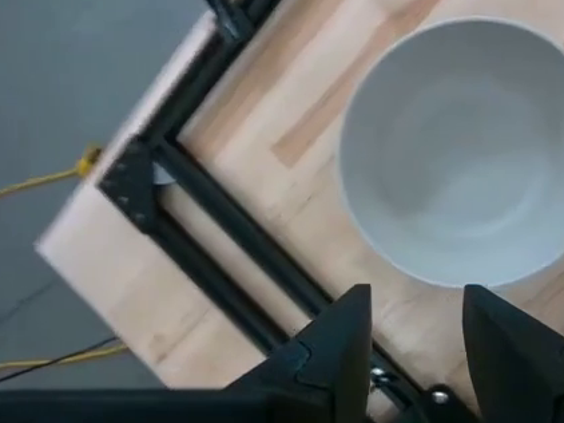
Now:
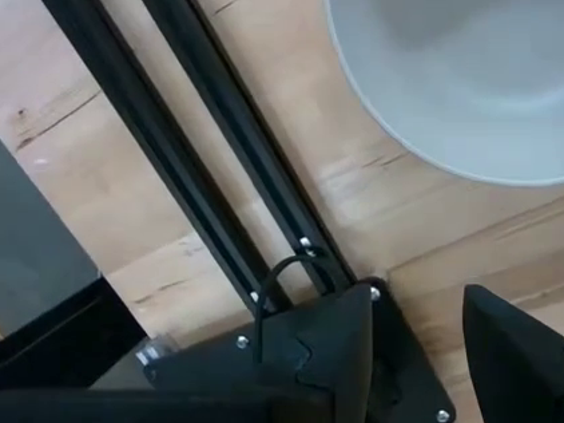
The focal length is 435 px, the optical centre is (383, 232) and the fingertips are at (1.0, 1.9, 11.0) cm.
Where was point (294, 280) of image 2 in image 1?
[378, 407]
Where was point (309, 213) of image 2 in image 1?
[374, 349]
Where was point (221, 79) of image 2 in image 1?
[291, 274]
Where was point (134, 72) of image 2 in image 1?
[232, 286]
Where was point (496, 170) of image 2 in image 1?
[490, 278]
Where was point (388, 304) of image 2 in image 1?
[455, 403]
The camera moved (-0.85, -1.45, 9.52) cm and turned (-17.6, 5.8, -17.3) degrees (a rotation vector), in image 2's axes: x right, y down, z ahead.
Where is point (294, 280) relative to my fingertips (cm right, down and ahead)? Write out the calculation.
Same point in image 1: (378, 407)
Lens distortion: small, but the parallax is too slight for a reliable depth
Depth by eye ≈ 30.5 cm
Right of the camera = (x − centre x) × depth / focal length = (294 − 383) × 30.5 / 435 = -6.2 cm
Down from the camera = (y − centre y) × depth / focal length = (280 − 232) × 30.5 / 435 = 3.4 cm
From the fingertips = (right, down, depth) − fingertips = (-6.2, 3.4, 30.5) − (1.0, 1.9, 11.0) = (-7.2, 1.5, 19.5) cm
Would the fingertips close on that exact spot? no
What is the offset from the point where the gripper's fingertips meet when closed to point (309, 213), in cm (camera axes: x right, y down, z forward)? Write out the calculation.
Same point in image 1: (374, 349)
Lens distortion: small
Corrected for the turn = (374, 349) rotated by (17.6, -5.8, 17.3) degrees = (317, 201)
Parallax in y = 201 − 213 = -12 px
Pixels from centre = 201 − 232 = -31 px
Depth = (focal length × move down − pixels from centre × move ahead) / parallax = (435 × (-1.45) − (-31) × 9.52) / (-12) = (-630.75 − (-295.12)) / (-12) = -335.63 / (-12) = 28.0 cm
Right of the camera = (x − centre x) × depth / focal length = (309 − 383) × 28.0 / 435 = -4.8 cm
Down from the camera = (y − centre y) × depth / focal length = (213 − 232) × 28.0 / 435 = -1.2 cm
From the fingertips = (right, down, depth) − fingertips = (-4.8, -1.2, 28.0) − (1.0, 1.9, 11.0) = (-5.8, -3.1, 17.0) cm
Would the fingertips close on that exact spot? no
